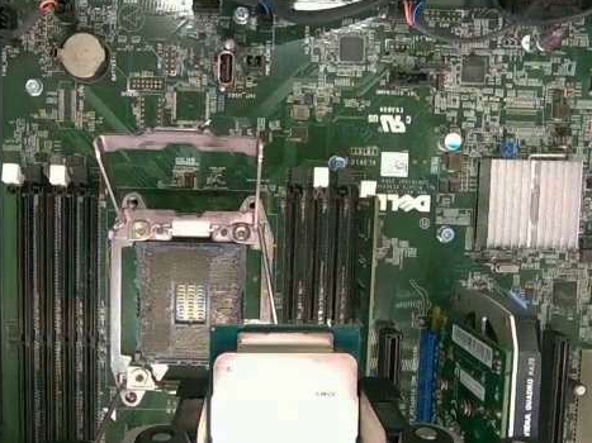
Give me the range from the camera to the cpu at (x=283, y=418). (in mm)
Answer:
The cpu at (x=283, y=418) sits about 143 millimeters away.
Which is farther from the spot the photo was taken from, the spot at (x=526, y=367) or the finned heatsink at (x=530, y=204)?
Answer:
That's the finned heatsink at (x=530, y=204).
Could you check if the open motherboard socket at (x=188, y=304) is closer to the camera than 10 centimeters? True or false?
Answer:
False.
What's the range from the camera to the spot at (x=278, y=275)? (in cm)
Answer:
24.3 centimeters or so.
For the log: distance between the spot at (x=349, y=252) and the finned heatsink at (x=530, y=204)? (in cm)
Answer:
Approximately 8.7 centimeters.
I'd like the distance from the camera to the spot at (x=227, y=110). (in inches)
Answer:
I'd estimate 9.2 inches.
